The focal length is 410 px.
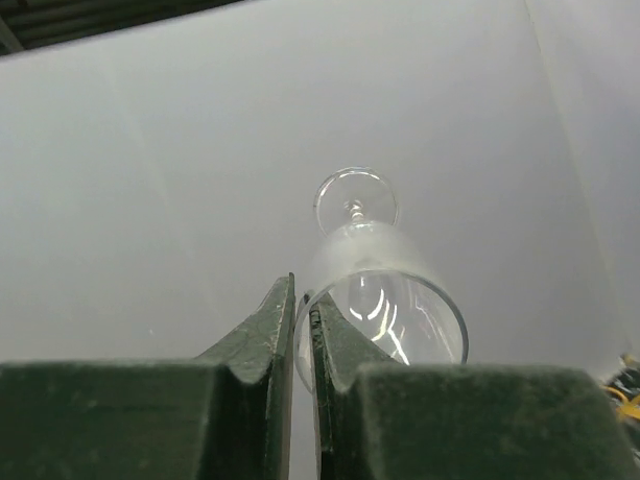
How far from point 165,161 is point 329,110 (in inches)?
11.52

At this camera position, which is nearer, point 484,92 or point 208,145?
point 208,145

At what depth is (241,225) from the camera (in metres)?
0.663

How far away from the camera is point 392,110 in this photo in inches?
30.09

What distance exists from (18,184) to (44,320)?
193 mm

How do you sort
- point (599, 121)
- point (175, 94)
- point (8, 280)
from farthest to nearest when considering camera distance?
1. point (599, 121)
2. point (175, 94)
3. point (8, 280)

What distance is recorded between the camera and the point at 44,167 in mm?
561

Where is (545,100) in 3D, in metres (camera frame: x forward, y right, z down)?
(0.893, 0.488, -0.301)

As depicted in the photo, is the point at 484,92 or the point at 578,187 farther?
the point at 578,187

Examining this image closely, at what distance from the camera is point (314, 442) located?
0.690 meters

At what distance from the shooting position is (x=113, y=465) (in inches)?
1.14

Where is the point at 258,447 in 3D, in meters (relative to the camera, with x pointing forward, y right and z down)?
(0.057, -0.009, 0.029)

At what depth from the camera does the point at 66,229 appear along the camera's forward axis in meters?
0.569

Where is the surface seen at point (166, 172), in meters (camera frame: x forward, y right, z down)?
(0.623, -0.237, -0.104)

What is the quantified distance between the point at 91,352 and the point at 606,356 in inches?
42.01

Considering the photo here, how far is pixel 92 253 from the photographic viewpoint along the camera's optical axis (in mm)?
581

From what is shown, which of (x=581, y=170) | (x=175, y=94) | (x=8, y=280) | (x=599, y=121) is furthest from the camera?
(x=581, y=170)

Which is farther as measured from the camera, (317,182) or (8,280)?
(317,182)

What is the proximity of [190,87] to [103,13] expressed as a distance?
2.290m

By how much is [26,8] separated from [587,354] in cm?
295.1

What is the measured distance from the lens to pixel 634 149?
784 mm

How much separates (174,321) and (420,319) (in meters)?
0.538

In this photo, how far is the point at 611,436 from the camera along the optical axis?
0.032 metres
